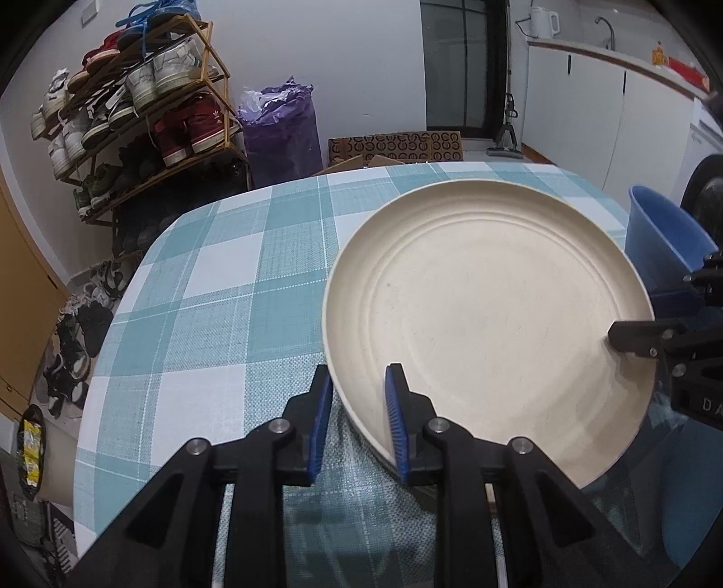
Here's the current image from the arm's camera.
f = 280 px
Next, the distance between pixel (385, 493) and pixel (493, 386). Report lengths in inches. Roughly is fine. approx 3 in
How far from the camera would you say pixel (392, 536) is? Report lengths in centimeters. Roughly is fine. Roughly 10 cm.
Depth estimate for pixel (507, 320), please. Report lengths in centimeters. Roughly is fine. 15 cm or so.
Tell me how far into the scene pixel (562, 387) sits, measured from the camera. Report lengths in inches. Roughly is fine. 5 in.
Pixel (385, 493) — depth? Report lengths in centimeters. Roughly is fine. It's about 11 cm away.
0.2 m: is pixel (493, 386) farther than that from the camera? no
